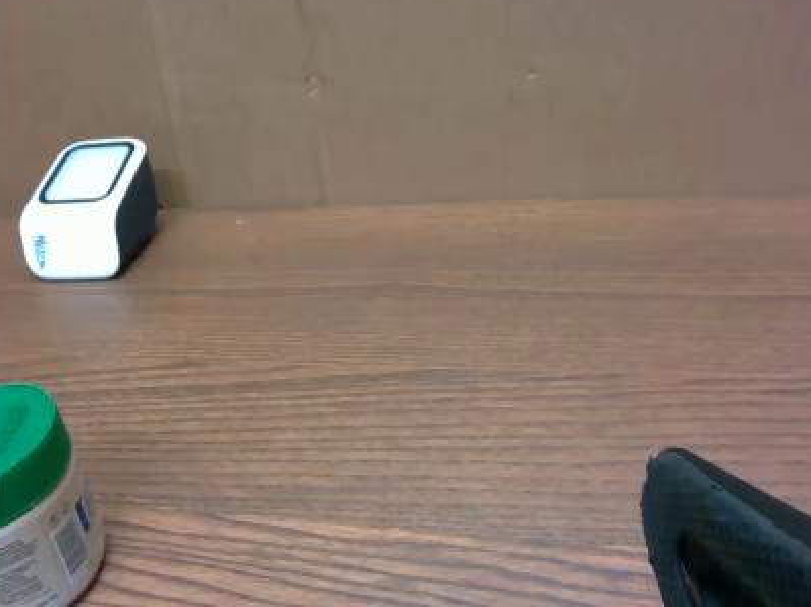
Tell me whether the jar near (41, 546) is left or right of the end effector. left
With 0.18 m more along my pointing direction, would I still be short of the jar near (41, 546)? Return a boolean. False
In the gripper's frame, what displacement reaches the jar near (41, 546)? 0.116 m to the left, 0.151 m down, 0.115 m forward
